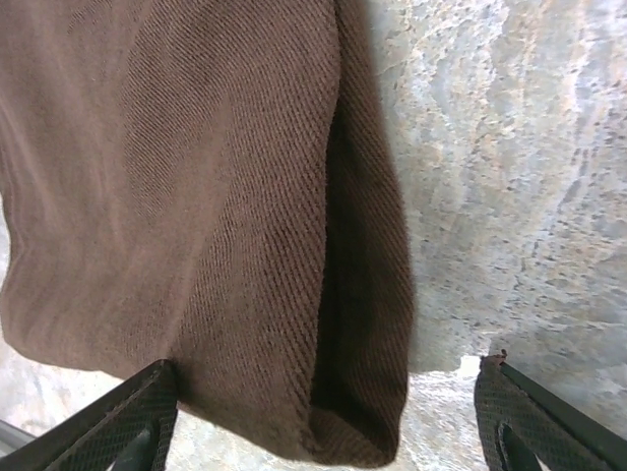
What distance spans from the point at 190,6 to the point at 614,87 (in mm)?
105

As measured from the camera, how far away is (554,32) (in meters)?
0.076

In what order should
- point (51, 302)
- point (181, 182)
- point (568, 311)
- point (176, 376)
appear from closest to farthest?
point (568, 311)
point (176, 376)
point (181, 182)
point (51, 302)

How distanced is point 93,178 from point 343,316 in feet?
0.420

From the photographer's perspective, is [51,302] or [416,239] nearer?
[416,239]

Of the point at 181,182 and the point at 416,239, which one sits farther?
the point at 181,182

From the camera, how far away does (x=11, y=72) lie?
18.7 centimetres

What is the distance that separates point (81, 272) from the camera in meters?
0.186

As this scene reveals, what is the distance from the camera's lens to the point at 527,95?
80 millimetres

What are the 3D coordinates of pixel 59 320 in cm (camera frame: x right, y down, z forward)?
(-11.9, 4.0, 18.7)

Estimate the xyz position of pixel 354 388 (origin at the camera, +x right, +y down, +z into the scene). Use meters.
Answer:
(0.010, 0.038, 0.100)

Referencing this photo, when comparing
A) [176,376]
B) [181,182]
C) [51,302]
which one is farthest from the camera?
[51,302]

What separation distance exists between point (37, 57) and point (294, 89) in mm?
146

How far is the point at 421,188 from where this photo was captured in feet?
0.322

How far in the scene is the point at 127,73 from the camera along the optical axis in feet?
0.442

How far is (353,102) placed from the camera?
96 millimetres

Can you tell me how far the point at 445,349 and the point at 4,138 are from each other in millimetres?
242

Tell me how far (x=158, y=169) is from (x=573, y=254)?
0.124 metres

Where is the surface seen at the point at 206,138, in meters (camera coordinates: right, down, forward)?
(-0.031, -0.028, 0.118)

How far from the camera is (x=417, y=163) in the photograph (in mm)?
97

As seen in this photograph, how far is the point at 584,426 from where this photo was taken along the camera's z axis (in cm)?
6.1

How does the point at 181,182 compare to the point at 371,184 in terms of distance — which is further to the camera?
the point at 181,182

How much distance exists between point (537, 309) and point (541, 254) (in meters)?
0.012
